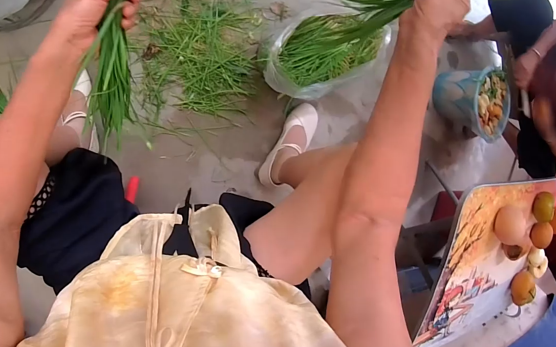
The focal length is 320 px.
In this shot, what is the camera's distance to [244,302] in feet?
0.908

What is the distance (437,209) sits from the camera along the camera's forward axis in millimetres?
1200

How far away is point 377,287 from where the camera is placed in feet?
0.903

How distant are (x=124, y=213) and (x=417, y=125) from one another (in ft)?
1.462

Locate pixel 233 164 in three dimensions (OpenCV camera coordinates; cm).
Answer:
(-12.2, -2.6, 85.9)

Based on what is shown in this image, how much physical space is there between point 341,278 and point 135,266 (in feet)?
0.690

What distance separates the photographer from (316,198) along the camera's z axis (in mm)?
450

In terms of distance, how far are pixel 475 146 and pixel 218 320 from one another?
50.17 inches

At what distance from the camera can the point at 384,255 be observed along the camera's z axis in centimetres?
31.0

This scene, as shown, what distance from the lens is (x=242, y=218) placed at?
586 millimetres

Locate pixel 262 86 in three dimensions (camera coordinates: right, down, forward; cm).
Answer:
(-3.5, -23.0, 81.7)

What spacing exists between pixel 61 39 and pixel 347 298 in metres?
0.364

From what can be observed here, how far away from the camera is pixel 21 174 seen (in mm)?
243

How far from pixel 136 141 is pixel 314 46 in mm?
519

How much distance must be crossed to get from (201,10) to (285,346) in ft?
2.461

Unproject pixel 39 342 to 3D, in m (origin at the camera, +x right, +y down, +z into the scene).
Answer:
(-0.170, 0.127, 0.157)

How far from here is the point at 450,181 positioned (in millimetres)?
1125

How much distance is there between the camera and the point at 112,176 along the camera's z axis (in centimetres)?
49.7
